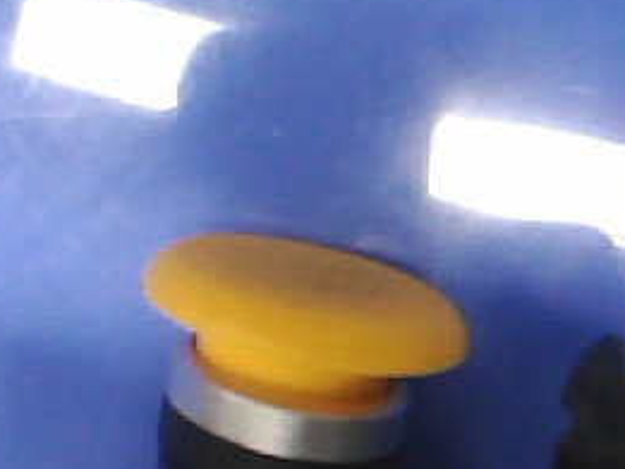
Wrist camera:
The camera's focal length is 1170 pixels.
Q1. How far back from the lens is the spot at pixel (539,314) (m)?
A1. approx. 0.162 m

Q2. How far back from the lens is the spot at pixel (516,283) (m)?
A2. approx. 0.162 m

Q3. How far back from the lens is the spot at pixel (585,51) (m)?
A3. approx. 0.159 m

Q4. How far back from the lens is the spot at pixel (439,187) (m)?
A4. approx. 0.161 m

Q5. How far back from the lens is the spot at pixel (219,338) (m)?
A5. approx. 0.136 m

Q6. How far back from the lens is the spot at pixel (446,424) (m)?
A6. approx. 0.164 m

